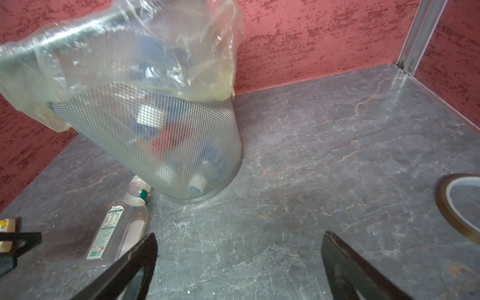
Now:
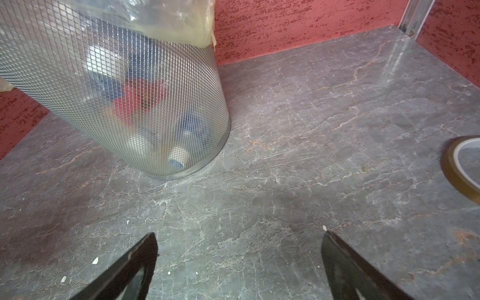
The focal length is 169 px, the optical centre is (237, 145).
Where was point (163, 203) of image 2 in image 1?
[183, 225]
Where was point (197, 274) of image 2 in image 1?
[214, 294]
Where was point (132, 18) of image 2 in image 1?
[179, 93]
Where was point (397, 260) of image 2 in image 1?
hidden
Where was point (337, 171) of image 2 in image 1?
[340, 202]
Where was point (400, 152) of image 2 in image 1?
[398, 186]
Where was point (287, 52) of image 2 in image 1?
[294, 85]
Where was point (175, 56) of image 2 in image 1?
[201, 107]
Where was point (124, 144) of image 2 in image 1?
[153, 174]
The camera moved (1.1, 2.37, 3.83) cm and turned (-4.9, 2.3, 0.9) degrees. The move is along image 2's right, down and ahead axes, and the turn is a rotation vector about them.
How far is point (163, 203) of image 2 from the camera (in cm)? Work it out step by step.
In image 1: (183, 225)
Lens distortion: small, but non-square pixels can throw off triangulation
Depth ≈ 27.9 cm
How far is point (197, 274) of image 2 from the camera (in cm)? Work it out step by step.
In image 1: (214, 294)
Lens distortion: small, but non-square pixels can throw off triangulation
Depth ≈ 20.9 cm
